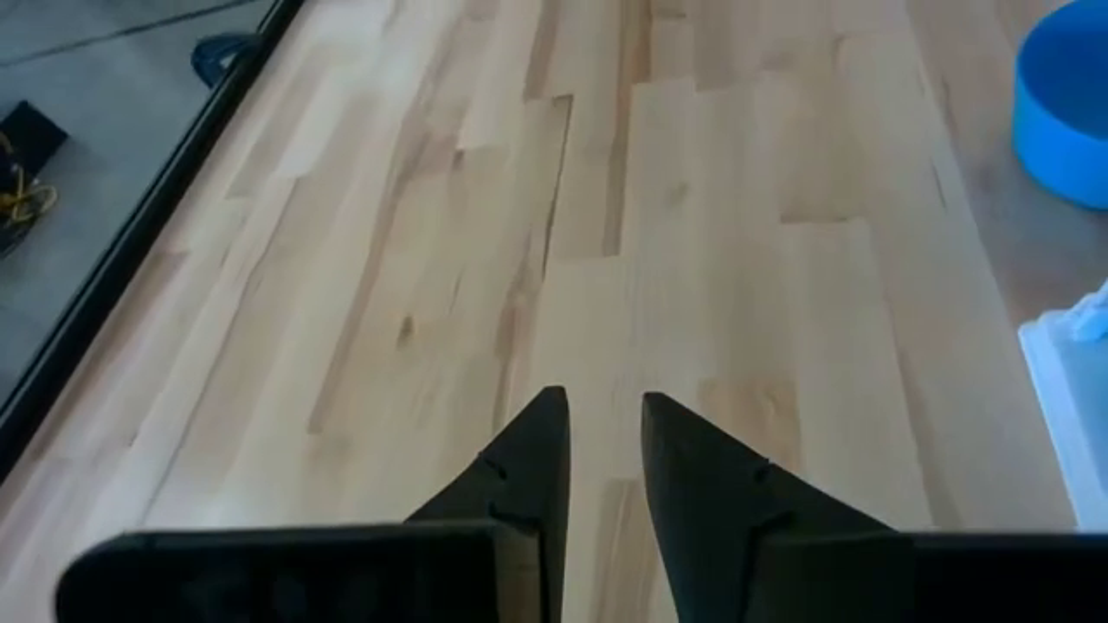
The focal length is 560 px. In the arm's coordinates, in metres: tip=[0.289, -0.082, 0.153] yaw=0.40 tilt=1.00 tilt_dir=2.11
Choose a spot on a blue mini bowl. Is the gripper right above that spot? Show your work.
Blue mini bowl: at (1060, 120)
Spot straight below the gripper: (663, 578)
Error right in the image ≈ 0.187 m
Error up in the image ≈ 0.155 m
Image right, in the arm's axes = (cos(yaw), sin(yaw)) = (cos(0.40), sin(0.40)) = (0.921, 0.389)
Image up, in the arm's axes = (-sin(yaw), cos(yaw)) = (-0.389, 0.921)
Move = error right × image right + error up × image up = 0.187 × (0.921, 0.389) + 0.155 × (-0.389, 0.921) = (0.112, 0.215) m
New position = tip + move = (0.289, -0.082) + (0.112, 0.215) = (0.401, 0.133) m
Distance to move = √(0.112² + 0.215²) = 0.242 m
Lined up (within 0.02 m)? 0.242 ≥ 0.02, so no
